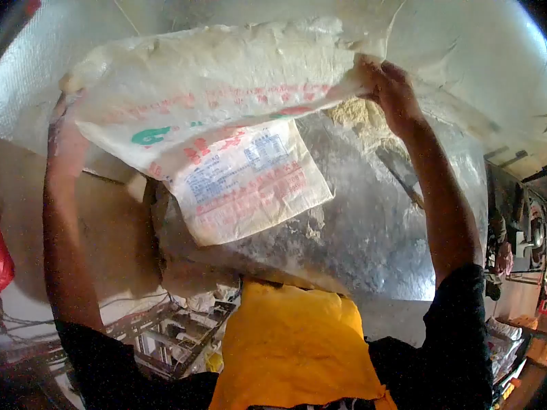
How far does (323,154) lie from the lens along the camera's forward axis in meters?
0.686

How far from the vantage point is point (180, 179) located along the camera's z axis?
1.986 feet

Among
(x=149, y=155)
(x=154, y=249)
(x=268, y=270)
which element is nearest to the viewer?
(x=149, y=155)

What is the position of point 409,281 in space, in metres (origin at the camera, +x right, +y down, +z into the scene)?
(0.465, 0.260, 0.573)

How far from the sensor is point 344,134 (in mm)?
693

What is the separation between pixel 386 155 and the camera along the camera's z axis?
2.181 feet

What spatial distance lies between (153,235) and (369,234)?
0.889 meters

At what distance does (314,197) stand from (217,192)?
31.2cm

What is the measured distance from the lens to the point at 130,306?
2.223ft

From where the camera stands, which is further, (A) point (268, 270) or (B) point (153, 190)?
(B) point (153, 190)

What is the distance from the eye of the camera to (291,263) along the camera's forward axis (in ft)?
2.046

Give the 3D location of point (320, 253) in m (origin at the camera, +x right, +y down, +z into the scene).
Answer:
(0.145, 0.148, 0.622)

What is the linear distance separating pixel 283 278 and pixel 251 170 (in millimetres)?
360

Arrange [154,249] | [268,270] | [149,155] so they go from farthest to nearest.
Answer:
[154,249]
[268,270]
[149,155]

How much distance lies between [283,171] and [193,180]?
292 millimetres

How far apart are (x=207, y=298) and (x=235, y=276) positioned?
51.3 centimetres

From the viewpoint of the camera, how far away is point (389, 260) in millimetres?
597

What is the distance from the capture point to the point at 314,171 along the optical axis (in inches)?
25.75

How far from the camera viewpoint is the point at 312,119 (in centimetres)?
70.3

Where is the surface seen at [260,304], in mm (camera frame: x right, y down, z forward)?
(-31, 241, 466)

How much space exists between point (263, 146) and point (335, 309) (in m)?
0.525
